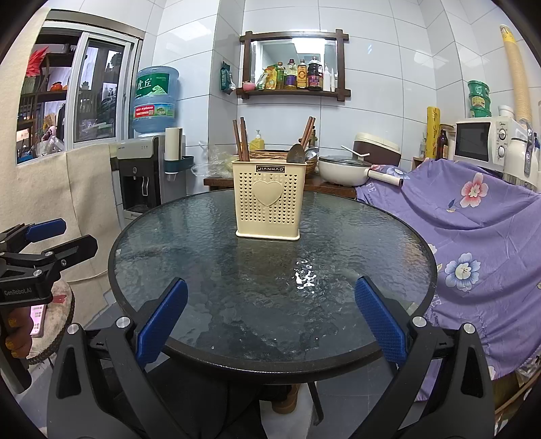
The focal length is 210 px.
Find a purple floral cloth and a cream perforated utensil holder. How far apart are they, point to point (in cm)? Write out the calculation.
Purple floral cloth: pixel (448, 199), depth ≈ 67.3 cm
Cream perforated utensil holder: pixel (269, 188), depth ≈ 39.1 cm
Difference in the image plane ≈ 79.4 cm
Depth difference = 67.3 − 39.1 = 28.2 cm
Distance = √(difference in the image plane² + depth difference²) = √(79.4² + 28.2²) = 84.3 cm
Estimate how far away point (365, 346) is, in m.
0.178
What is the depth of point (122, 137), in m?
0.980
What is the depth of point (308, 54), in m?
1.117
